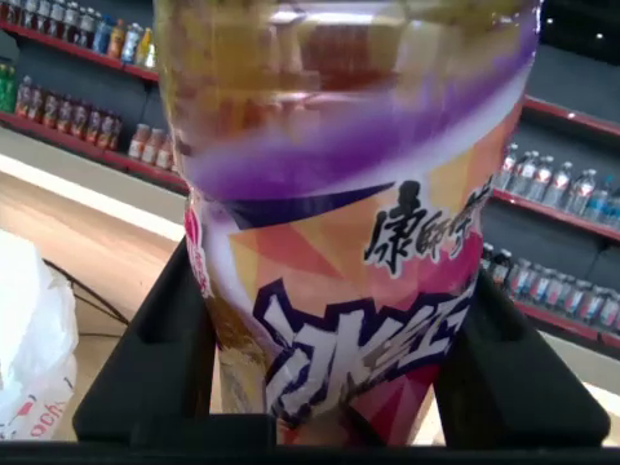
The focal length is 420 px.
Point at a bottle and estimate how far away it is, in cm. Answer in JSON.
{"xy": [543, 173], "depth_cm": 161.0}
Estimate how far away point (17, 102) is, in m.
1.74
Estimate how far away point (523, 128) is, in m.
1.67
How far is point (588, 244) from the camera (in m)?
1.74
